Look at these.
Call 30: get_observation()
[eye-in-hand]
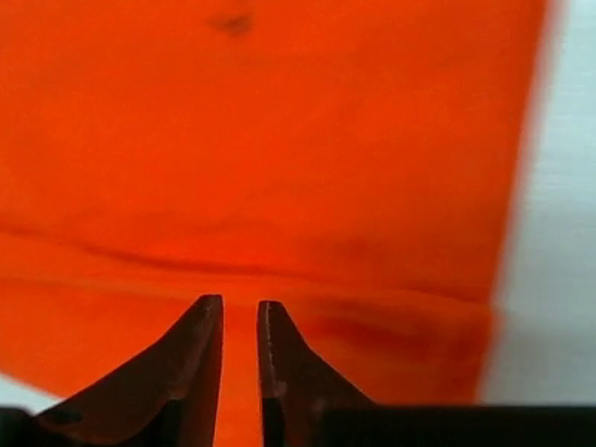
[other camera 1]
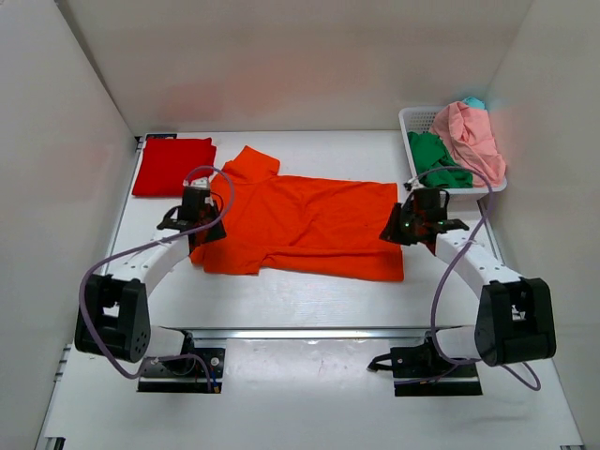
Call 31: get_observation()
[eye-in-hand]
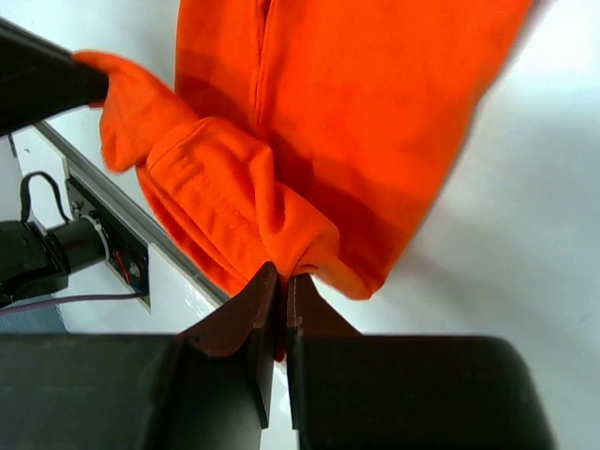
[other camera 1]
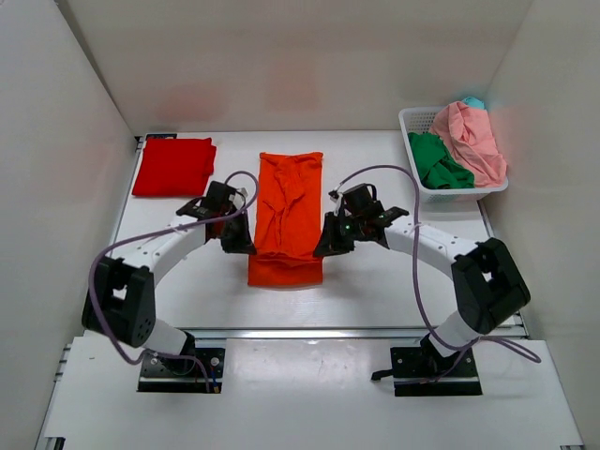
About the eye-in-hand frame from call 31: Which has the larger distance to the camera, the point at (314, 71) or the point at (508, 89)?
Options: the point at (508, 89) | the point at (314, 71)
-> the point at (314, 71)
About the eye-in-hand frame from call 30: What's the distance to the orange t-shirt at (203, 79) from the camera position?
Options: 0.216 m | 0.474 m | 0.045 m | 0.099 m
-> 0.216 m
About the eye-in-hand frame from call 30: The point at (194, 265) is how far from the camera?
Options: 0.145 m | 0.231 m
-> 0.231 m
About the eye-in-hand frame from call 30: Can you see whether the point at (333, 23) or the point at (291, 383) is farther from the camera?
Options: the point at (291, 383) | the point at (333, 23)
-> the point at (333, 23)
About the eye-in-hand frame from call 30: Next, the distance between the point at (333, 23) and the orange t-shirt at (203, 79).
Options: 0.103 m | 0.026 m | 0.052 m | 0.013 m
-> 0.052 m
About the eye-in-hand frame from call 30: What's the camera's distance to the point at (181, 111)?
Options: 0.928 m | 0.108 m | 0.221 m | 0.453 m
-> 0.221 m
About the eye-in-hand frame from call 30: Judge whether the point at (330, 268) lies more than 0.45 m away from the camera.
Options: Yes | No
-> No
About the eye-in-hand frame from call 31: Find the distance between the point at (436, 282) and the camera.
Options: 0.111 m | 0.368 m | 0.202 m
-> 0.202 m
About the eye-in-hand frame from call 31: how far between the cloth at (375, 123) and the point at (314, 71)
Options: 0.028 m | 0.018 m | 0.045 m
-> 0.045 m
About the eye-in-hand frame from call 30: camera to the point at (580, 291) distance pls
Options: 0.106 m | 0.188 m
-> 0.188 m
